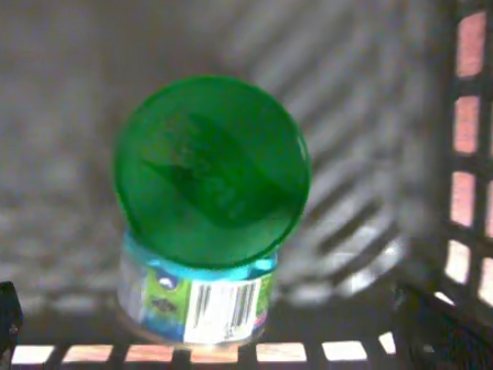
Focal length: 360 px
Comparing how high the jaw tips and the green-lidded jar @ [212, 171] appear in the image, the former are lower.
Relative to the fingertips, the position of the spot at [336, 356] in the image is lower.
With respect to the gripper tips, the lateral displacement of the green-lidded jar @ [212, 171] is 0.1 cm right.
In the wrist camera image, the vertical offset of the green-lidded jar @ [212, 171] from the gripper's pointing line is 1.9 cm up.
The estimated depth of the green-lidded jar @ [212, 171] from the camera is 12.5 cm.
